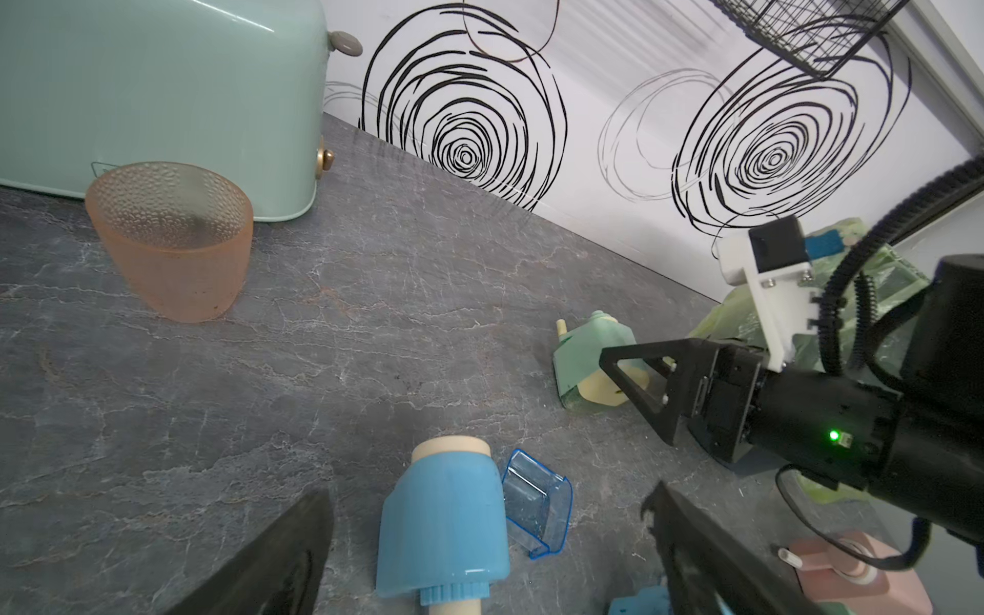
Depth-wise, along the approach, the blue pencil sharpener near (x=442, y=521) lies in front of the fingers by 1.8 inches.
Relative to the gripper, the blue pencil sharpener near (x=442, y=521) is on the left.
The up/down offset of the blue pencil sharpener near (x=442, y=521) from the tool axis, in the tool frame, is 3.0 inches down.
